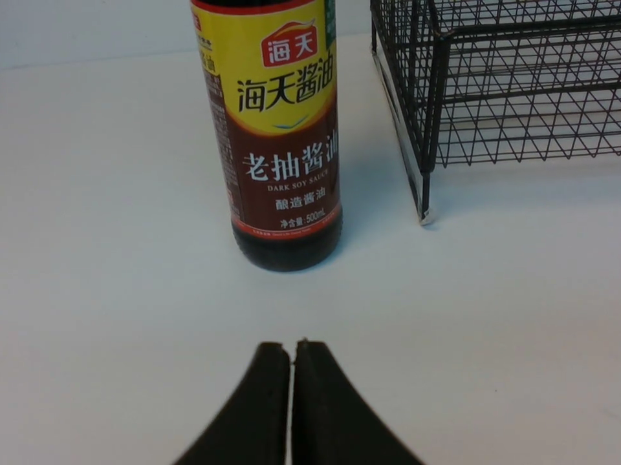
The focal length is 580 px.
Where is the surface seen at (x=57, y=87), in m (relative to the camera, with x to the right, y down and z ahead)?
(-0.225, -0.130, 0.514)

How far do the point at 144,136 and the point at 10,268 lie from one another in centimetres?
14.9

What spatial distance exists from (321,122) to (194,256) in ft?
0.402

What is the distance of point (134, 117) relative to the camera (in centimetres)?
46.9

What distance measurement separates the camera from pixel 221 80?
0.254 metres

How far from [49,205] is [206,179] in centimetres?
10.7

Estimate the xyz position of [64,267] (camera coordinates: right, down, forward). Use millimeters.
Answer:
(-148, 21, 345)

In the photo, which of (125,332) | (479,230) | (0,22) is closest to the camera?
(125,332)

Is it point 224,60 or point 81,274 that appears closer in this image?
point 224,60

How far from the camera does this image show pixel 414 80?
357 millimetres

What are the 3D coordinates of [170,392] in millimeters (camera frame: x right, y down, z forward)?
(-68, 77, 278)

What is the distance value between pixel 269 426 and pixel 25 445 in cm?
22.9

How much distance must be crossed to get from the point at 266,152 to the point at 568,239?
0.185m

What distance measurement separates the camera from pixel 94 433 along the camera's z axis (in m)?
0.264

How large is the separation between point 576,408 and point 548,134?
21.5 cm

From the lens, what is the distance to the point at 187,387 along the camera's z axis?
0.920 feet

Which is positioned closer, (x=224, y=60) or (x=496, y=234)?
(x=224, y=60)

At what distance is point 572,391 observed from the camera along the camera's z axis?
0.892ft

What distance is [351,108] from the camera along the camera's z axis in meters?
0.460

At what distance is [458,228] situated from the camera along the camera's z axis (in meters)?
0.354

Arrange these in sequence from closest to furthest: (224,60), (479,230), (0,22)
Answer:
(224,60), (479,230), (0,22)

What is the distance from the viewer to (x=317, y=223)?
0.314m
